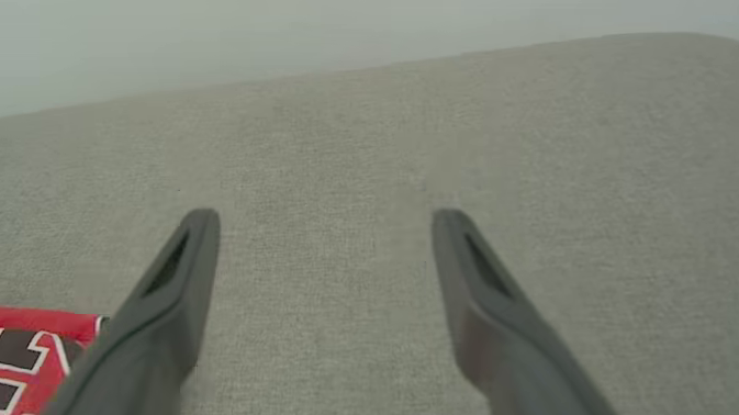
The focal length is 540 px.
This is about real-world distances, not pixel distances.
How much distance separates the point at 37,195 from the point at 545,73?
0.412 m

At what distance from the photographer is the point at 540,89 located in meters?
0.424

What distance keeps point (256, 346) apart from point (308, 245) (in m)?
0.070

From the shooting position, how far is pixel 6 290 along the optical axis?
12.51 inches

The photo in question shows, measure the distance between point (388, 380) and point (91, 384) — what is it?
200mm

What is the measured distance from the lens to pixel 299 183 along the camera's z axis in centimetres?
36.0

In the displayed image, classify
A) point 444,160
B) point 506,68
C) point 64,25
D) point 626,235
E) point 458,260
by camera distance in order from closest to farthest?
point 458,260 → point 626,235 → point 444,160 → point 506,68 → point 64,25

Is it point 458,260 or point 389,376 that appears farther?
point 389,376

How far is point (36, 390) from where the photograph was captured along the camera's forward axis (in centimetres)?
22.4

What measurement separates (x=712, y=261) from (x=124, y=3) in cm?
63.7

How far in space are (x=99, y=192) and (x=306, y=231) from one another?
173 mm

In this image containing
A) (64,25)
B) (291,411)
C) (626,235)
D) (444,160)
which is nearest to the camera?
(291,411)

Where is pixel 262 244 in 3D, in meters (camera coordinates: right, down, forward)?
(-0.065, 0.022, 0.321)

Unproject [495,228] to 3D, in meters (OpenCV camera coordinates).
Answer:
(0.071, 0.012, 0.314)

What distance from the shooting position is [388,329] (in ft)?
0.893

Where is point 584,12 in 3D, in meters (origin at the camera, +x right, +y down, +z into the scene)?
(0.251, -0.229, 0.645)

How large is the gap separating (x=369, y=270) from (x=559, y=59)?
27.9 centimetres

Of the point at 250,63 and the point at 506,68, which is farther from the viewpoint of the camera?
the point at 250,63

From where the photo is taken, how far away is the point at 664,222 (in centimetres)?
31.2

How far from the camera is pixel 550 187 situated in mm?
337

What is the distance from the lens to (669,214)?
1.034 ft

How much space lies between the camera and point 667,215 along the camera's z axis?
0.315 m

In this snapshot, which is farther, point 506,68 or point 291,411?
point 506,68
